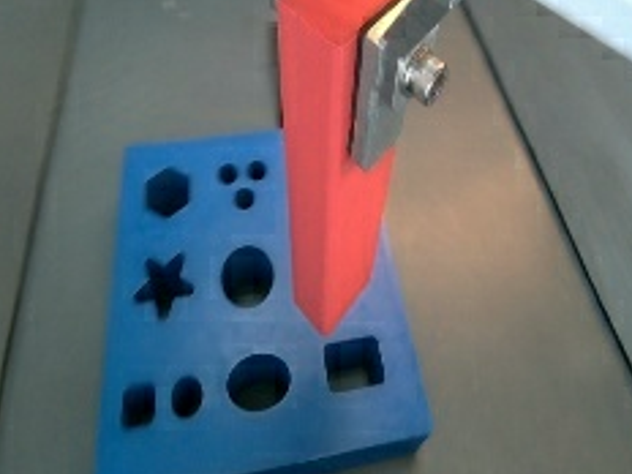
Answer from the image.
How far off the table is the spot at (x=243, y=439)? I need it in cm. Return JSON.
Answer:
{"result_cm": 4.9}
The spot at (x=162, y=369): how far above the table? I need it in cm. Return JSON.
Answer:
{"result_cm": 5.0}
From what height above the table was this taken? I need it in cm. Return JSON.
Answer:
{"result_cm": 35.8}
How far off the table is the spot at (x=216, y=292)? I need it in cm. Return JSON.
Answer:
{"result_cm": 4.9}
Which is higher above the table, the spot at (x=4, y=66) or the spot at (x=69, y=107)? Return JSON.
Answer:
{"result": "spot at (x=4, y=66)"}
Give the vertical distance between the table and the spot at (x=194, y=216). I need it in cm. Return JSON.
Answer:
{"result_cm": 5.0}
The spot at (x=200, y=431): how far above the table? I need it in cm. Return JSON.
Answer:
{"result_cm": 4.9}
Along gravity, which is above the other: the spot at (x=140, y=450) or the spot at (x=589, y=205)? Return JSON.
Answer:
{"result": "spot at (x=140, y=450)"}
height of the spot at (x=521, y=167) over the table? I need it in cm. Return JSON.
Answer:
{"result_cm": 0.0}
